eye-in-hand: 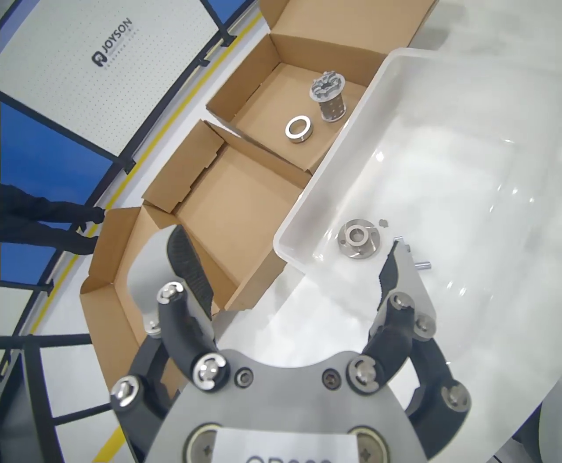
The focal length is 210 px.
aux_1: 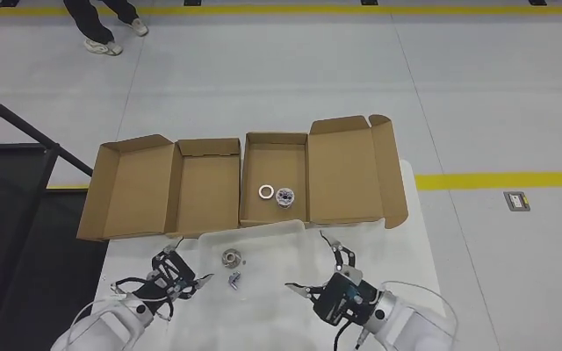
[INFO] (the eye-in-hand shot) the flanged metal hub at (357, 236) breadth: 5.6 cm.
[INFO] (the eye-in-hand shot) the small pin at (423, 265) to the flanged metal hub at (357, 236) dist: 8.5 cm.
